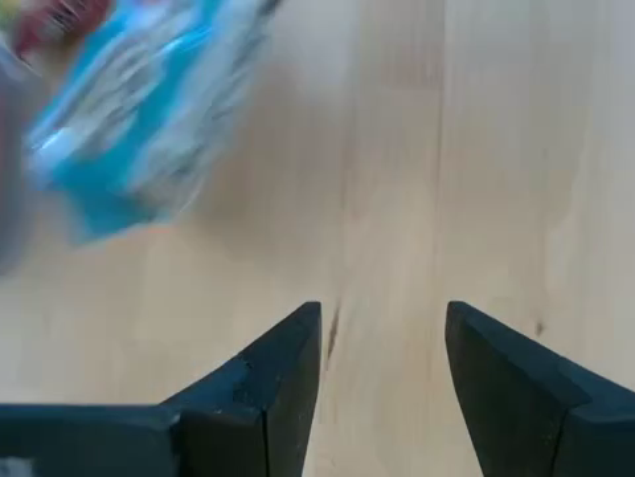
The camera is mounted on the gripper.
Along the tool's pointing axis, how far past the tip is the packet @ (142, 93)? 4.3 cm
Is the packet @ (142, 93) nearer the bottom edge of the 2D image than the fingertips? no
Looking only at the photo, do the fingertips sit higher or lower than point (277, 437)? higher
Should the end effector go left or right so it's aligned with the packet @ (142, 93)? left
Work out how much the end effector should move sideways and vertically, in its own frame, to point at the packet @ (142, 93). left: 7.2 cm / up: 5.4 cm
